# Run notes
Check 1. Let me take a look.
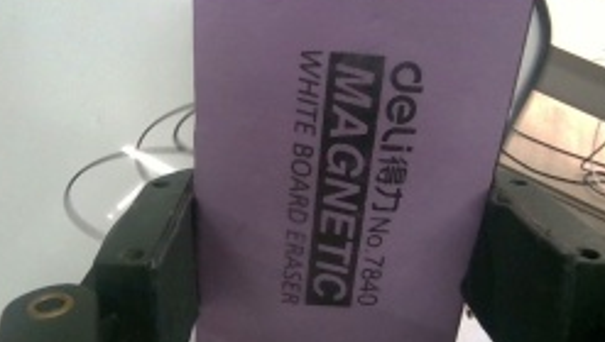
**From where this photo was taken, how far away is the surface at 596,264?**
6.6 cm

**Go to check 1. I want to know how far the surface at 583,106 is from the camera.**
162.9 cm

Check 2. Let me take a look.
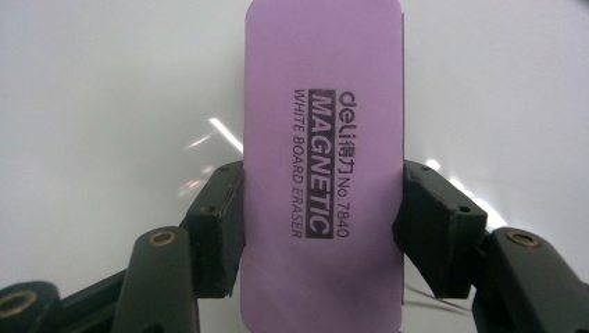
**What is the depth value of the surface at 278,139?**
8.9 cm

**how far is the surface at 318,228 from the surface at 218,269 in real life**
3.4 cm

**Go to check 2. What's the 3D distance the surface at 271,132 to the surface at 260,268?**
4.2 cm

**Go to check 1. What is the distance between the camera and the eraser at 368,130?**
8.3 cm

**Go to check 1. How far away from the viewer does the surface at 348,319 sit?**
9.4 cm

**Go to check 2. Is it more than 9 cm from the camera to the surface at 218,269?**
No

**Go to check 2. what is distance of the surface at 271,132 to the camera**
8.9 cm

